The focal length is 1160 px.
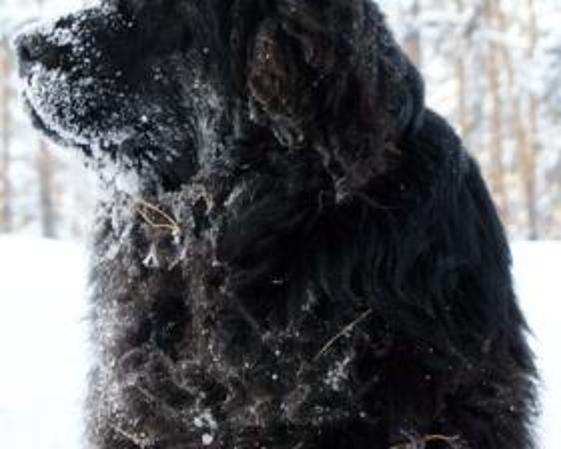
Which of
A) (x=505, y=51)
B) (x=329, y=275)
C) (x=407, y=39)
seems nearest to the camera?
(x=329, y=275)

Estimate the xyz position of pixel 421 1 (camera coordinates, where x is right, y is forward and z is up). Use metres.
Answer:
(2.64, 21.63, 4.17)

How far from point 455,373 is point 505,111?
3425 centimetres

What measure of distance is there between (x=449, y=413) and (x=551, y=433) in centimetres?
299

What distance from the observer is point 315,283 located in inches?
108

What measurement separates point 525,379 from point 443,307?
29 centimetres

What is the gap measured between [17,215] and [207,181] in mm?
31823

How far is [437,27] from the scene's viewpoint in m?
21.3

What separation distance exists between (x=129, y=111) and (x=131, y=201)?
24 cm

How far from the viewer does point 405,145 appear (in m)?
2.80

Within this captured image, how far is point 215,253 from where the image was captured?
2.84 m

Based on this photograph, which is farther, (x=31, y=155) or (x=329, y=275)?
(x=31, y=155)

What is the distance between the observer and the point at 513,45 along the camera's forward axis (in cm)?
2643

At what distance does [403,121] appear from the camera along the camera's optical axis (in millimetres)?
2779

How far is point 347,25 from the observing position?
269 cm

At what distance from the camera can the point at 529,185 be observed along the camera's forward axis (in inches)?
1146

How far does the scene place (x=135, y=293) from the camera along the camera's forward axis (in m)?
2.98

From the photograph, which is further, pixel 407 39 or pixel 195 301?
pixel 407 39

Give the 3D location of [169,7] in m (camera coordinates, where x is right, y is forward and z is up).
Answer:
(-0.29, 2.98, 0.57)

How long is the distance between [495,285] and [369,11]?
0.72 m

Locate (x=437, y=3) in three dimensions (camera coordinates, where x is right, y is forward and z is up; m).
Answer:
(3.23, 23.82, 4.55)

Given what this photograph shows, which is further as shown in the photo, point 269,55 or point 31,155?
point 31,155

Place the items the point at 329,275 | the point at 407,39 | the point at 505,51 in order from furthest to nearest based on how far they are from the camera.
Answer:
the point at 505,51
the point at 407,39
the point at 329,275
